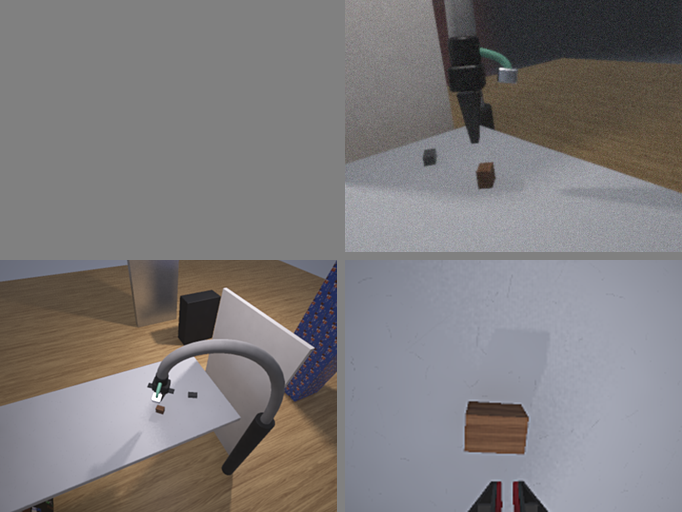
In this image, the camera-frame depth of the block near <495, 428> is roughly 152 millimeters.
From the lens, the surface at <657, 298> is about 184 millimeters away.
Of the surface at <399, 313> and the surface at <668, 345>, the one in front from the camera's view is the surface at <399, 313>.
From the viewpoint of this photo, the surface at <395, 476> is 185 millimeters away.
